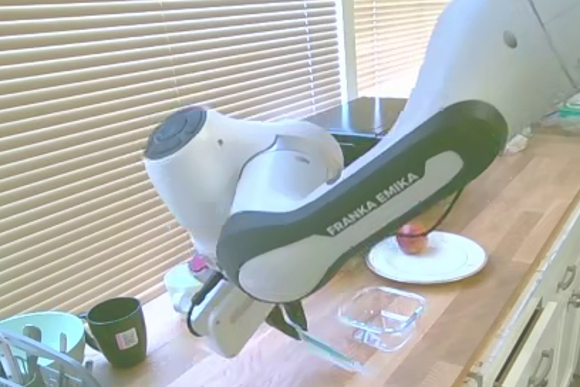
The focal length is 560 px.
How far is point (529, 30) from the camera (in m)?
0.360
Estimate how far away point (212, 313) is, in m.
0.597
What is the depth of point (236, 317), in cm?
63.0
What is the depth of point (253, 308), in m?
0.646
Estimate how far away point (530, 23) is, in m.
0.358
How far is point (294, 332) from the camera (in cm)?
74.3
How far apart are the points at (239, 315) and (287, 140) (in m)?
0.221
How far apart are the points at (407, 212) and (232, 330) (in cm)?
29.3
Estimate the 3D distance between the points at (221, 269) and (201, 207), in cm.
9.4
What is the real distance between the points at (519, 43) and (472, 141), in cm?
6.8
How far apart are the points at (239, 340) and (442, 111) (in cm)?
37.7
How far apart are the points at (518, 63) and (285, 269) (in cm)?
22.7
